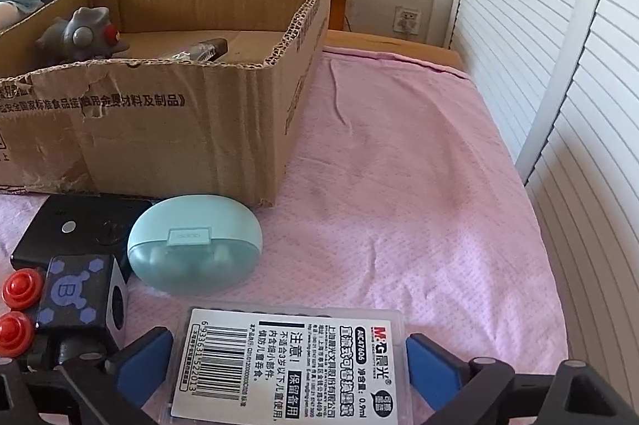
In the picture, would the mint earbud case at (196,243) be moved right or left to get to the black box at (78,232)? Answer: left
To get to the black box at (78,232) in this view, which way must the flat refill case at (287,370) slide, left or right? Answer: left
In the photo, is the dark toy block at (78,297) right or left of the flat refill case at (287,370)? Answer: left
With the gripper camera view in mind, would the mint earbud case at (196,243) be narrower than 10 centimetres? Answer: yes
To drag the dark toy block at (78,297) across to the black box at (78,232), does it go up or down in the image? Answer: up
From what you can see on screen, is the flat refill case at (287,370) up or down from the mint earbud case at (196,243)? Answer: down
